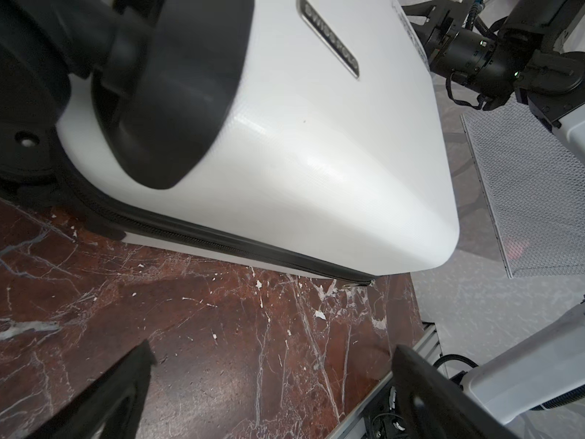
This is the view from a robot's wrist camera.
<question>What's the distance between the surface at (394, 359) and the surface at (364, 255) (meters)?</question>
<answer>0.116 m.</answer>
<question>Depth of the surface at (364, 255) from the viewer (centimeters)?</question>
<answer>21.0 cm.</answer>
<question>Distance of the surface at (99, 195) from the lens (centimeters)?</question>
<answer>12.2 cm.</answer>
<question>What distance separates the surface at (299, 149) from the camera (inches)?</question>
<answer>4.5 in.</answer>
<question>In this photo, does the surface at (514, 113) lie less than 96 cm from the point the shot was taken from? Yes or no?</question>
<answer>Yes.</answer>
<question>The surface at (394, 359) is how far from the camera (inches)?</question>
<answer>3.9 in.</answer>
